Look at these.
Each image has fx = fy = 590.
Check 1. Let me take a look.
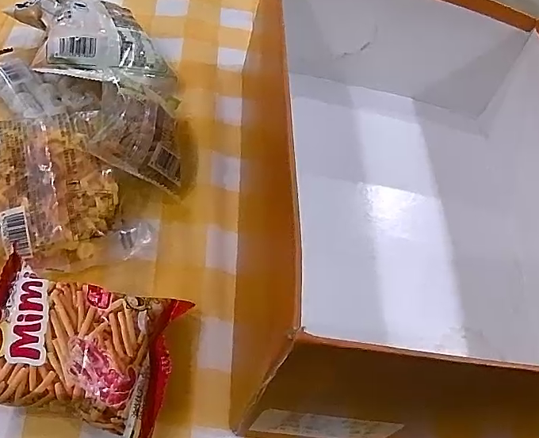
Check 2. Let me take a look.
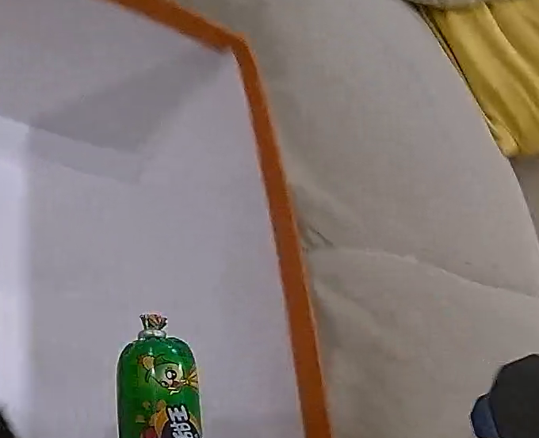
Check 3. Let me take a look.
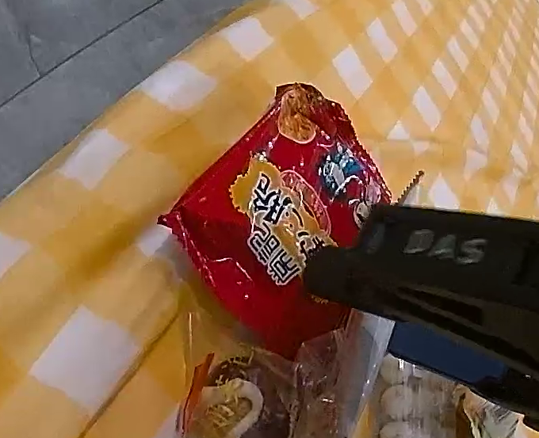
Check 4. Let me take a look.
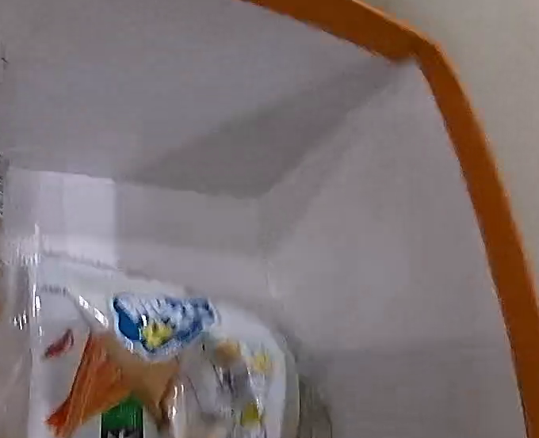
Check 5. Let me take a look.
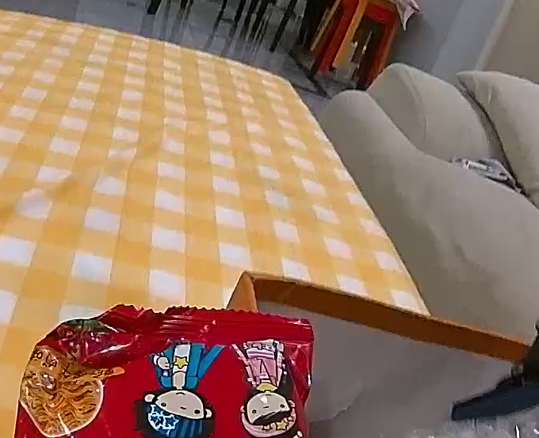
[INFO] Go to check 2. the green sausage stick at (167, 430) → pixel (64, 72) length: 8.4 inches
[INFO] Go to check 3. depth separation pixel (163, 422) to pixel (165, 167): 1.4 inches
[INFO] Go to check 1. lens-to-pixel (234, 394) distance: 11.2 inches
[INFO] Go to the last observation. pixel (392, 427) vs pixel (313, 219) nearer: pixel (392, 427)
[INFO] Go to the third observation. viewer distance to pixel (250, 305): 8.3 inches
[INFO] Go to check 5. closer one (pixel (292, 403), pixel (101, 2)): pixel (292, 403)
